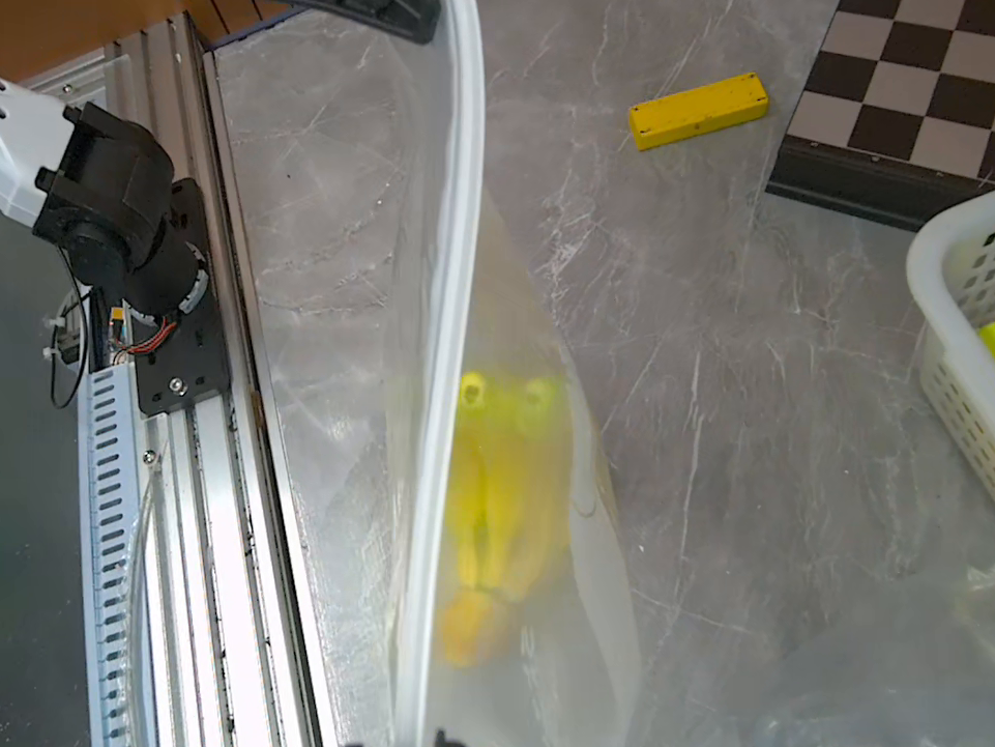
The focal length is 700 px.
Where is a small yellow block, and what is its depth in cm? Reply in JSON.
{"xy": [701, 110], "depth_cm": 50.8}
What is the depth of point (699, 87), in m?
0.53
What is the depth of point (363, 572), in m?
0.44
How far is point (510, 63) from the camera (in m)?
0.59
